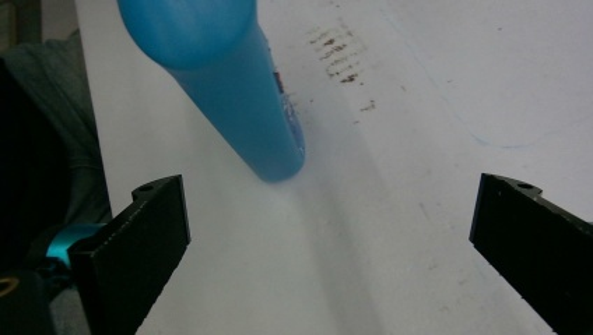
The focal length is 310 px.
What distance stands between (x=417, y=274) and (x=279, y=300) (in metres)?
0.10

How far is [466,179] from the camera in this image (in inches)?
9.16

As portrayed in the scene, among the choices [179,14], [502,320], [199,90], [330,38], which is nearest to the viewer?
[179,14]

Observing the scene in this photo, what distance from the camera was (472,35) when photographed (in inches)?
10.73

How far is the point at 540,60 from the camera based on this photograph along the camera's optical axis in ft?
0.84

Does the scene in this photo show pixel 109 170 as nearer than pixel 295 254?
No

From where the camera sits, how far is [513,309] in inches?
7.92

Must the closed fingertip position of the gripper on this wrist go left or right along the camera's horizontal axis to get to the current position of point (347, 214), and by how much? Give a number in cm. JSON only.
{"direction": "right", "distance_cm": 3.1}

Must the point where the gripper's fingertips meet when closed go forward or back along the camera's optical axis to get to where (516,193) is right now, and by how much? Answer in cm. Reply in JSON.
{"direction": "back", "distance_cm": 3.4}

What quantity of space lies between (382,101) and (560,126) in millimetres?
137

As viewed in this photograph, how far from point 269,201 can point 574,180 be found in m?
0.23

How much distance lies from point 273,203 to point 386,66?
0.16 m

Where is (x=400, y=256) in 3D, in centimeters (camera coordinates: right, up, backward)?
(7.6, -6.5, -22.1)

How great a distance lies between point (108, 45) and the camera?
0.33 meters

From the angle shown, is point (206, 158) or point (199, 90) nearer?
point (199, 90)

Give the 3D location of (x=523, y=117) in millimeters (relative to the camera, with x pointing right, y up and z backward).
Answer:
(183, 39, -242)

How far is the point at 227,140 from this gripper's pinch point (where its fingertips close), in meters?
0.08

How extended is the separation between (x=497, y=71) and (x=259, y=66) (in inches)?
9.12

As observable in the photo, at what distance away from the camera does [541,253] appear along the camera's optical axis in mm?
71

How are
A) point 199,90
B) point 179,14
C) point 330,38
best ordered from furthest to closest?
point 330,38
point 199,90
point 179,14

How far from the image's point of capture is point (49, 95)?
395mm

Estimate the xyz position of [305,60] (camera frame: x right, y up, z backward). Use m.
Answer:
(0.009, 0.101, -0.287)

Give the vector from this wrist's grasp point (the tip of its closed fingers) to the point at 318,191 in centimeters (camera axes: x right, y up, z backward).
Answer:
(0.9, -1.4, -13.3)

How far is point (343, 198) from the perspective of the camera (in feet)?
0.79

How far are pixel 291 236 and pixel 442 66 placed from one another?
0.648 ft

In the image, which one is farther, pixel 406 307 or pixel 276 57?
pixel 276 57

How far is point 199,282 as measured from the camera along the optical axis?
23.4 centimetres
